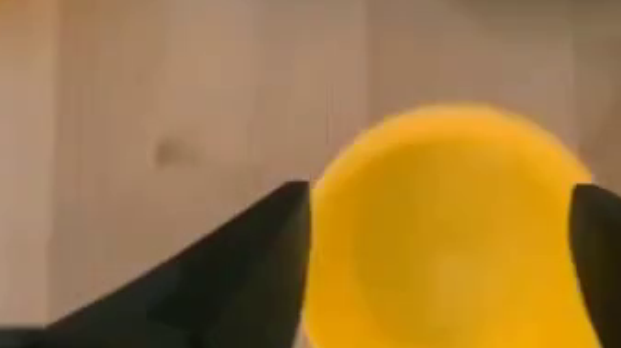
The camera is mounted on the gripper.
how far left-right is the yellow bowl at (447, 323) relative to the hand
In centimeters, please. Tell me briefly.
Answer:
Roughly 1.5 cm to the right for the yellow bowl at (447, 323).
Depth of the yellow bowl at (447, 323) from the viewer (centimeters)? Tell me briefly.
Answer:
Its depth is about 23.4 cm.
